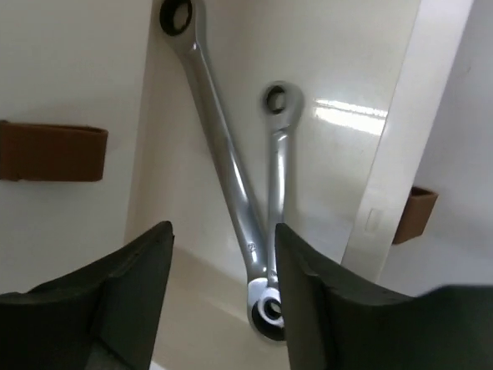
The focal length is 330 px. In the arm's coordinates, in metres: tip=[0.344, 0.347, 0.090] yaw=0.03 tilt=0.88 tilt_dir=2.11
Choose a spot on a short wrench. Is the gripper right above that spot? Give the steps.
Short wrench: pixel (278, 182)
Where the gripper would land: (281, 206)
Error right in the picture ~ -0.004 m
Error up in the picture ~ 0.015 m
Picture right, in the arm's axes = (cos(yaw), sin(yaw)) = (cos(0.03), sin(0.03)) = (1.000, 0.030)
Picture up, in the arm's axes = (-sin(yaw), cos(yaw)) = (-0.030, 1.000)
Move = error right * picture right + error up * picture up = -0.004 * (1.000, 0.030) + 0.015 * (-0.030, 1.000) = (-0.004, 0.015) m
Goal = tip + move = (0.344, 0.347) + (-0.004, 0.015) = (0.340, 0.362) m
Length of the move = sqrt((-0.004)**2 + 0.015**2) = 0.016 m
Lined up (within 0.02 m)? 0.016 < 0.02, so yes
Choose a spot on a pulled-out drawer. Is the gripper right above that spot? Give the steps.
Pulled-out drawer: pixel (353, 65)
Where the gripper would land: (281, 206)
Error right in the picture ~ 0.039 m
Error up in the picture ~ 0.082 m
Picture right, in the arm's axes = (cos(yaw), sin(yaw)) = (cos(0.03), sin(0.03)) = (1.000, 0.030)
Picture up, in the arm's axes = (-sin(yaw), cos(yaw)) = (-0.030, 1.000)
Move = error right * picture right + error up * picture up = 0.039 * (1.000, 0.030) + 0.082 * (-0.030, 1.000) = (0.037, 0.083) m
Goal = tip + move = (0.344, 0.347) + (0.037, 0.083) = (0.381, 0.430) m
Length of the move = sqrt(0.037**2 + 0.083**2) = 0.091 m
Lined up (within 0.02 m)? 0.091 >= 0.02, so no
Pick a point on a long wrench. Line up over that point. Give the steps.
Long wrench: pixel (220, 149)
Where the gripper would land: (281, 206)
Error right in the picture ~ -0.040 m
Error up in the picture ~ 0.035 m
Picture right, in the arm's axes = (cos(yaw), sin(yaw)) = (cos(0.03), sin(0.03)) = (1.000, 0.030)
Picture up, in the arm's axes = (-sin(yaw), cos(yaw)) = (-0.030, 1.000)
Move = error right * picture right + error up * picture up = -0.040 * (1.000, 0.030) + 0.035 * (-0.030, 1.000) = (-0.041, 0.034) m
Goal = tip + move = (0.344, 0.347) + (-0.041, 0.034) = (0.303, 0.381) m
Length of the move = sqrt((-0.041)**2 + 0.034**2) = 0.053 m
Lined up already (within 0.02 m)? 0.053 >= 0.02, so no
